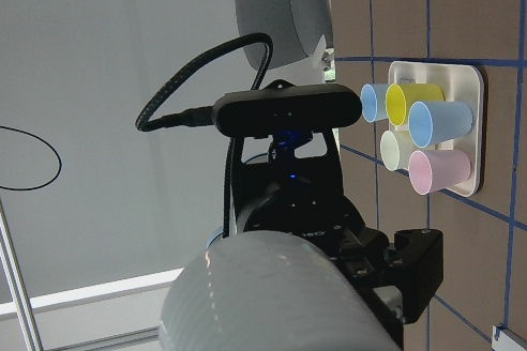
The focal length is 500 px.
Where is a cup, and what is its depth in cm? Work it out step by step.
Position in the image: (436, 170)
Edge pixels: (409, 172), (470, 172)
Apparent size = 470 − 409 = 61 px
Real size ≈ 10.1 cm
Distance = focal length × real size ÷ apparent size = 500 × 10.1 ÷ 61 = 82.8 cm
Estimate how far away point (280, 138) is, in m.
0.301
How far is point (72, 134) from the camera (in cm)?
216.8
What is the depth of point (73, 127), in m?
2.161
